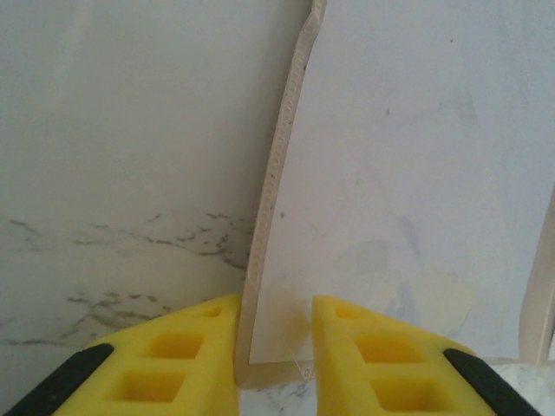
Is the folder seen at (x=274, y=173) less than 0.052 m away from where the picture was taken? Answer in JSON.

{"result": false}

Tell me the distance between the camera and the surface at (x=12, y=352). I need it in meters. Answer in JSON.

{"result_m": 0.068}

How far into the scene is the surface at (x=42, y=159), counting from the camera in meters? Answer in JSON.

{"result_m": 0.068}

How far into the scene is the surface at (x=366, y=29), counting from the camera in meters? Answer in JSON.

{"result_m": 0.114}

